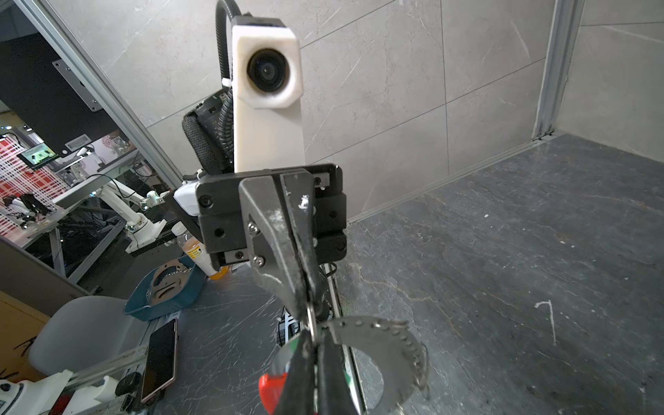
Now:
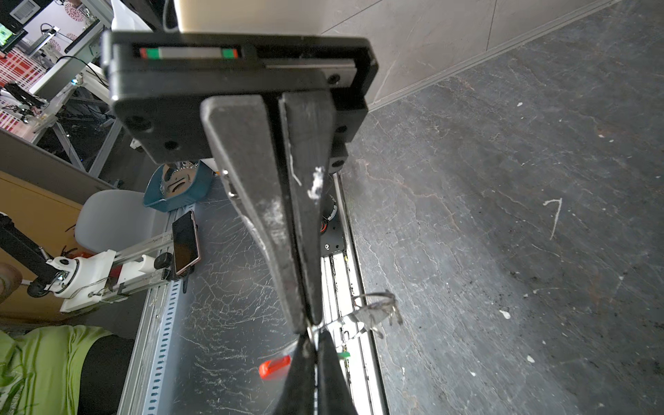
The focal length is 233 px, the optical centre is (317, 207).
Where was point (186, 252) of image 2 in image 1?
[158, 371]
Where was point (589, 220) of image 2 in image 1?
[583, 322]
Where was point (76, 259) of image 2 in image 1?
[20, 384]
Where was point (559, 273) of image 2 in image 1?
[577, 386]
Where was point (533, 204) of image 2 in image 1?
[525, 307]
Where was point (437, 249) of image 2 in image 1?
[443, 360]
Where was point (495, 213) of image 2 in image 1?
[492, 317]
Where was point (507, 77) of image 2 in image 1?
[470, 195]
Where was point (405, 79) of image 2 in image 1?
[387, 194]
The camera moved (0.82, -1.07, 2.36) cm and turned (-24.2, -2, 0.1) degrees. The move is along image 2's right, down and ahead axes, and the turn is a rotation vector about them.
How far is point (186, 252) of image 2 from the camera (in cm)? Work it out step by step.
Same point in image 1: (158, 371)
Lens distortion: small, but non-square pixels can throw off triangulation
Depth by eye ≈ 61.1 cm
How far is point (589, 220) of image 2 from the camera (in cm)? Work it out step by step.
Same point in image 1: (583, 322)
Lens distortion: small, but non-square pixels can throw off triangulation
Depth by eye ≈ 34.1 cm
